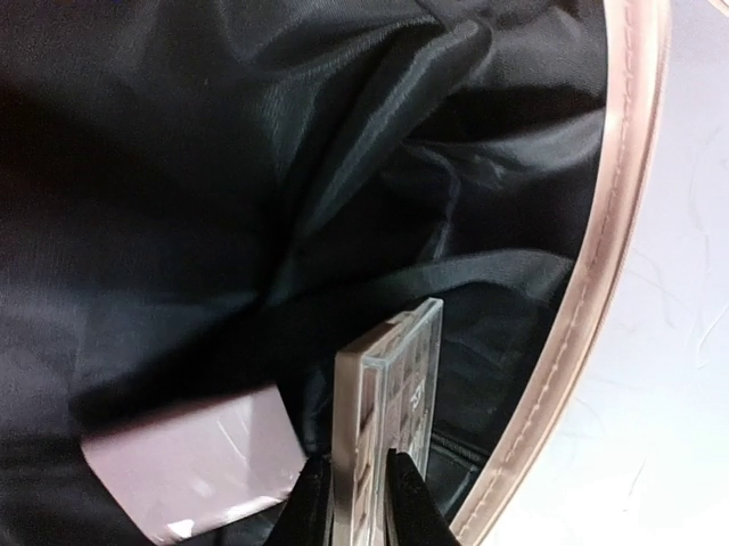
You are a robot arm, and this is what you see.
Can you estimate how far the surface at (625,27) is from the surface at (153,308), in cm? Just about 17.3 centimetres.
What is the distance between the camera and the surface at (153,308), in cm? 10.2 centimetres or so.
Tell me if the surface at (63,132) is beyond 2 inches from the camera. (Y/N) Y.
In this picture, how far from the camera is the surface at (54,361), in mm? It's roughly 86 millimetres from the lens.
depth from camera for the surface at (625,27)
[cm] It's 8.9 centimetres away.
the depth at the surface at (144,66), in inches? The depth is 3.0 inches.
